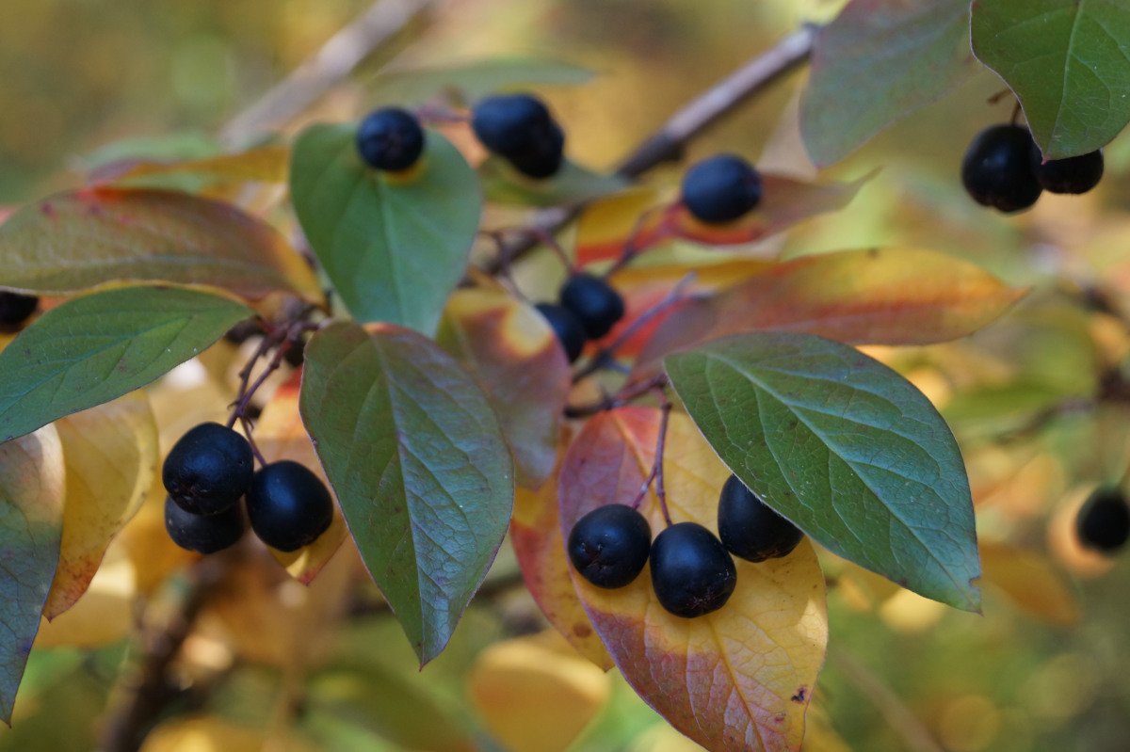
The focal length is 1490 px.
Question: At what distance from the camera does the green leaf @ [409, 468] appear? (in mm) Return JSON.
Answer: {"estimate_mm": 145}

